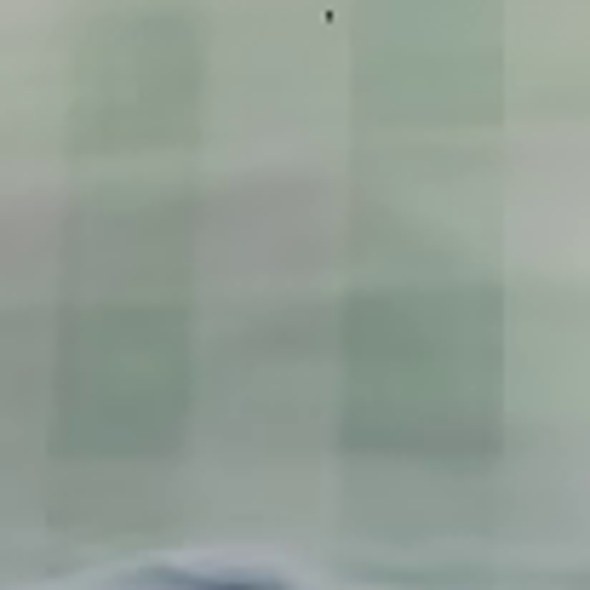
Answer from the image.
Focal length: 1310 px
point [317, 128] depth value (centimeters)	34.2
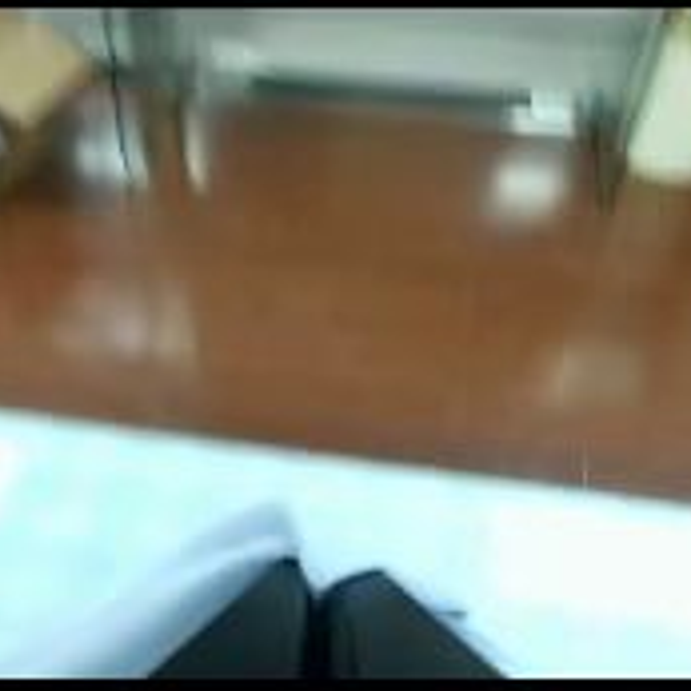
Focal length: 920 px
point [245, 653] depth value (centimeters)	13.6
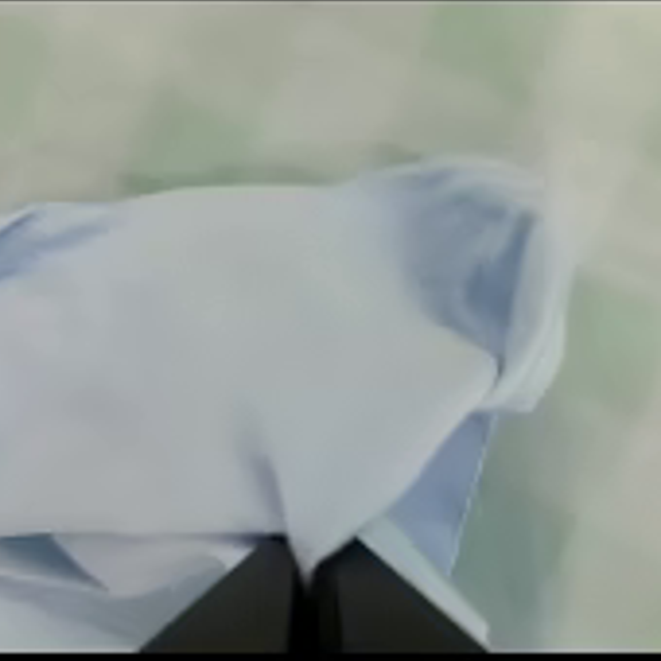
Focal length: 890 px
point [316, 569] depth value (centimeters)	17.6
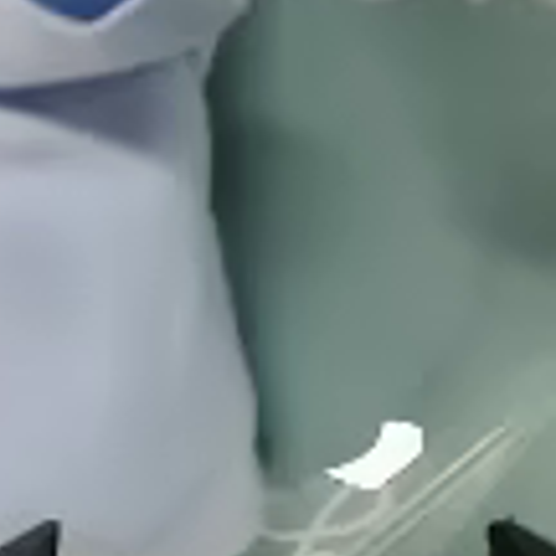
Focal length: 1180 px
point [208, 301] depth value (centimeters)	21.4
